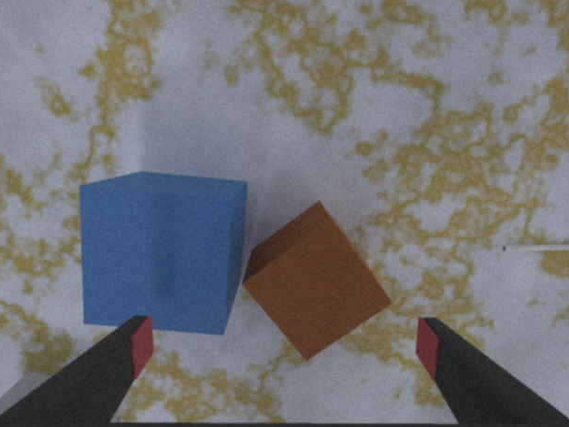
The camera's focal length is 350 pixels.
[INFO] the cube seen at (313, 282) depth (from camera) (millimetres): 152
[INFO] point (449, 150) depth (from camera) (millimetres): 187
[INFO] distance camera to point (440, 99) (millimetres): 182
